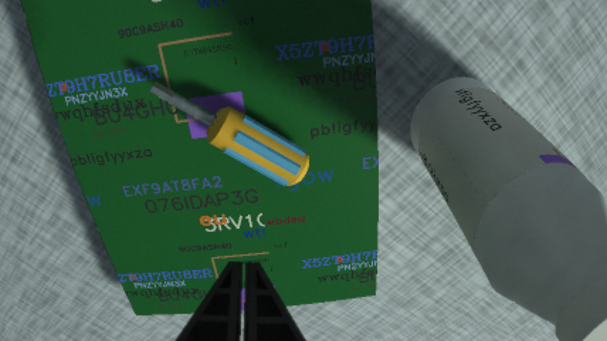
In the gripper's forward direction, the gap from the tips to the screwdriver at x=244, y=139 measures 0.068 m.
Measured from the camera, the book at x=217, y=40 is 0.190 m away.
Measured at the fingertips, my distance to pixel x=465, y=223 is 0.090 m.
To line up with the bottle at x=528, y=218, the gripper must shift right.
Seen from the wrist camera, the book at x=217, y=40 is offset from the fingertips by 0.013 m to the left.
To line the gripper up with pixel x=511, y=326, it should move 0.221 m to the right and 0.175 m down.
Only counting the approach direction, pixel x=511, y=326 is forward of the fingertip plane by 0.112 m.
